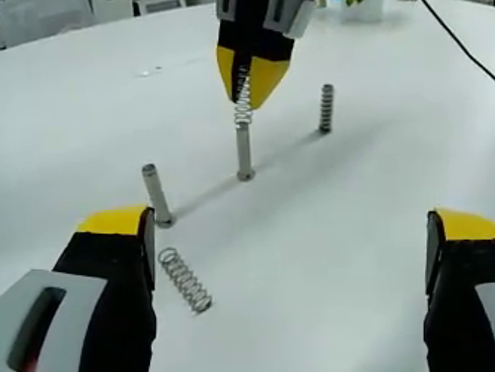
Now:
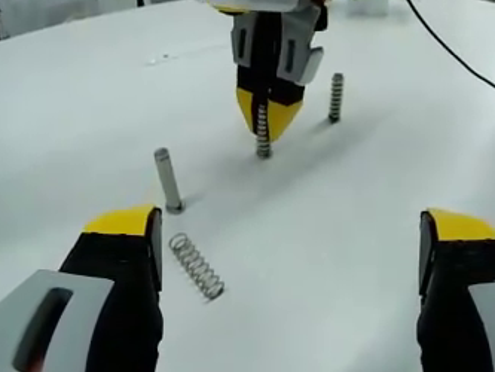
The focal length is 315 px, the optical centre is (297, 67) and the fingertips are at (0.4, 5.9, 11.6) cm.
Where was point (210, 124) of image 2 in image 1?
[200, 136]
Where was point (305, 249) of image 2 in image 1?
[295, 263]
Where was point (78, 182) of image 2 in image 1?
[70, 194]
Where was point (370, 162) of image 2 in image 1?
[362, 173]
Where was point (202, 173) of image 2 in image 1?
[192, 186]
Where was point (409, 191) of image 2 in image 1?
[402, 199]
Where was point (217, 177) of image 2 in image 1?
[207, 191]
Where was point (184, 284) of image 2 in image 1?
[173, 297]
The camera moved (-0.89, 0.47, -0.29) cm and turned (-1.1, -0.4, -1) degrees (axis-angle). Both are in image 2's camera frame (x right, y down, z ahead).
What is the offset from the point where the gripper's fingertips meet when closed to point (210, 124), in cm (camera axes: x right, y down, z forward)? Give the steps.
Same point in image 1: (200, 136)
Lens distortion: small
Corrected for the turn = (200, 136) rotated by (1.1, 0.4, 1) degrees = (202, 128)
Parallax in x = 202 − 210 = -8 px, too small to triangulate
Estimated depth ≈ 35.5 cm
Right of the camera ≈ -10.2 cm
Down from the camera ≈ 6.6 cm
From the fingertips = (right, down, depth) − fingertips = (-10.2, 6.6, 35.5) − (0.4, 5.9, 11.6) = (-10.6, 0.7, 23.9) cm
Between the fingers? no
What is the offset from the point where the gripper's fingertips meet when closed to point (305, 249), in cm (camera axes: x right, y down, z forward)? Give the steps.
Same point in image 1: (295, 263)
Lens distortion: too large to triangulate
Estimated depth ≈ 20.0 cm
Right of the camera ≈ 0.6 cm
Down from the camera ≈ 13.0 cm
From the fingertips = (right, down, depth) − fingertips = (0.6, 13.0, 20.0) − (0.4, 5.9, 11.6) = (0.2, 7.1, 8.4) cm
Between the fingers? no
